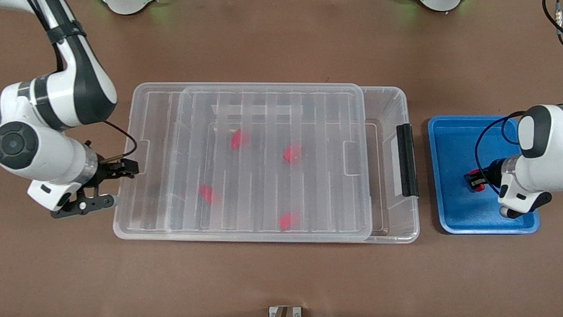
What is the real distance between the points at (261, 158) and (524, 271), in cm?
74.4
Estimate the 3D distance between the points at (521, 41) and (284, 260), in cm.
101.9
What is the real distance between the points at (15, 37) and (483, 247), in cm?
157.3
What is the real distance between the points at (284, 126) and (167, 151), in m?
0.291
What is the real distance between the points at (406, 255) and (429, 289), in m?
0.096
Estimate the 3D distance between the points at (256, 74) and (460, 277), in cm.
80.9
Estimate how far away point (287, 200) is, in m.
0.881
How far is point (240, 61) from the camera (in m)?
1.236
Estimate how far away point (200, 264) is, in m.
1.015
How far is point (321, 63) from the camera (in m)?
1.224
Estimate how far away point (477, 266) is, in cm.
100.1
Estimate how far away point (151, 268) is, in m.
1.013
